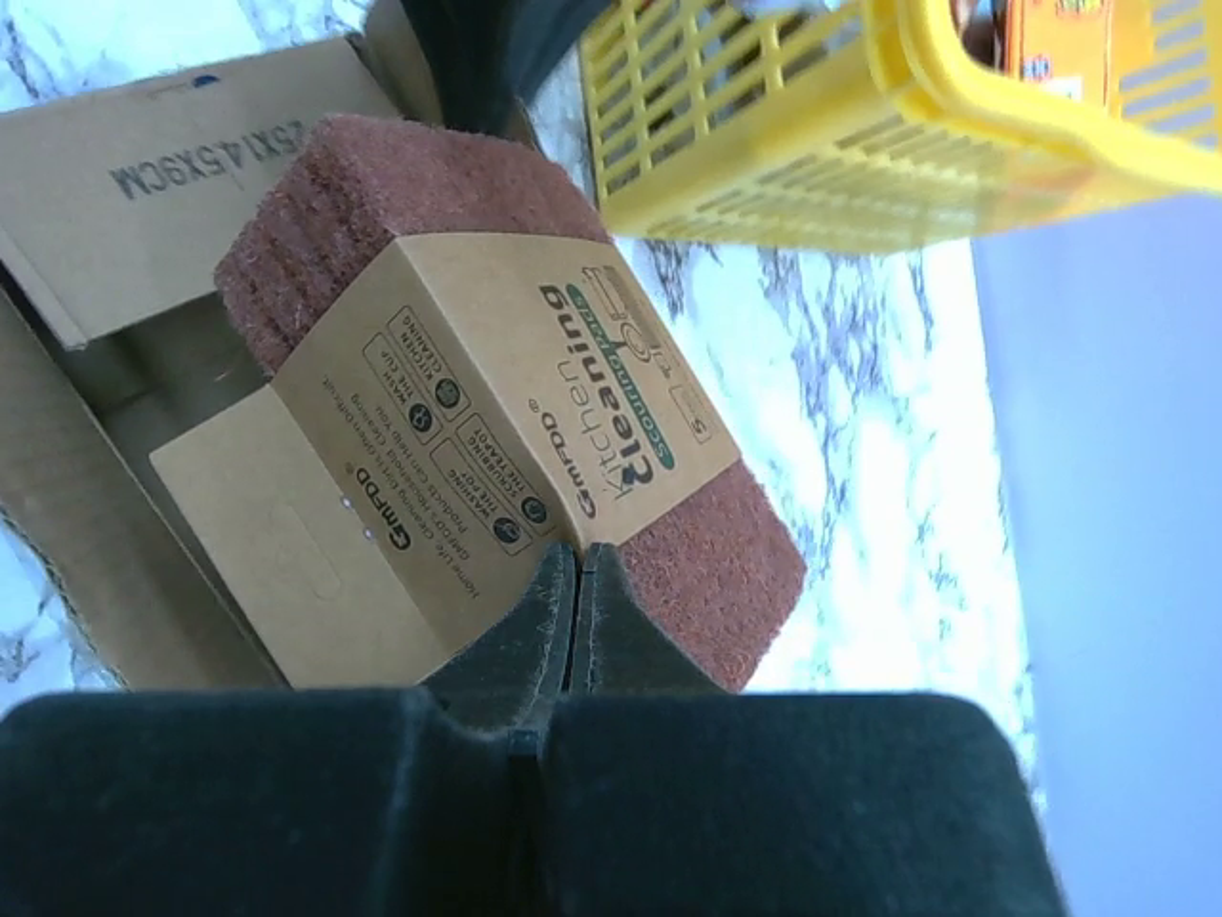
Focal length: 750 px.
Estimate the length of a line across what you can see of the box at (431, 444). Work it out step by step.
True span ≈ 12.5 cm
Edge pixels: (226, 583), (646, 300)
Apparent span = √((646 - 226)² + (583 - 300)²) = 506 px
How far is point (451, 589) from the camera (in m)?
0.16
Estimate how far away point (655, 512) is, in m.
0.17
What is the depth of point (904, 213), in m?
0.42
